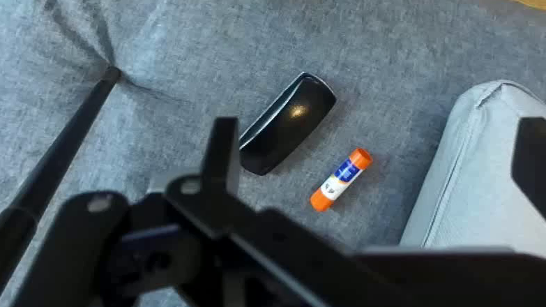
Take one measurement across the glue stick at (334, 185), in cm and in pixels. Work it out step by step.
Actual size ≈ 10.9 cm
Edges: (314, 207), (367, 152)
Size in the image = √((367 − 314)² + (207 − 152)²) = 76 px
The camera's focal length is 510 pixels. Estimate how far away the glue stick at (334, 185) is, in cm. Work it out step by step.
Depth = focal length × actual size ÷ size in the image = 510 × 10.9 ÷ 76 = 73.1 cm
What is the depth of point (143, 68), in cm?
67.8
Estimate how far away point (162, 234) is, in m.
0.111
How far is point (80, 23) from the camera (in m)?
0.659
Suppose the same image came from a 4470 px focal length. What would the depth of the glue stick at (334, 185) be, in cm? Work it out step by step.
Depth = focal length × actual size ÷ size in the image = 4470 × 10.9 ÷ 76 = 641.1 cm
